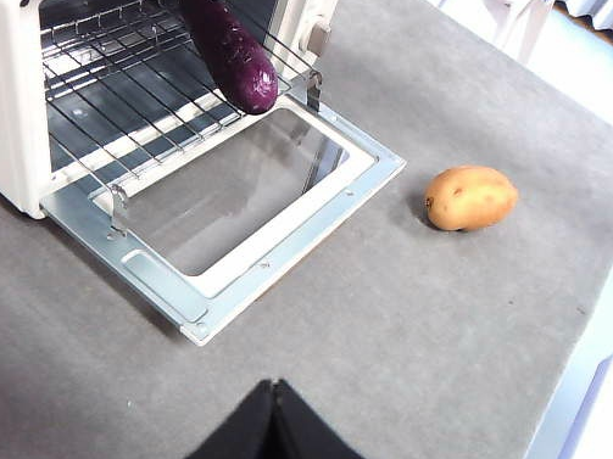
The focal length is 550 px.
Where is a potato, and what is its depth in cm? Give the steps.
Pixel: (467, 197)
Edges: (425, 197), (517, 197)
Span in pixels = 517 - 425 = 92 px
True span ≈ 8.9 cm
Depth = focal length × true span / span in pixels = 550 × 8.9 / 92 = 53.2 cm
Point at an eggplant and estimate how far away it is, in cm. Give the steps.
Pixel: (237, 61)
Edges: (205, 62), (252, 37)
Span in pixels = √((252 - 205)² + (62 - 37)²) = 53 px
True span ≈ 4.2 cm
Depth = focal length × true span / span in pixels = 550 × 4.2 / 53 = 43.6 cm
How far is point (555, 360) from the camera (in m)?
0.50
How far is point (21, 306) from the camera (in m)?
0.40
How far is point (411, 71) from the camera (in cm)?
71.4
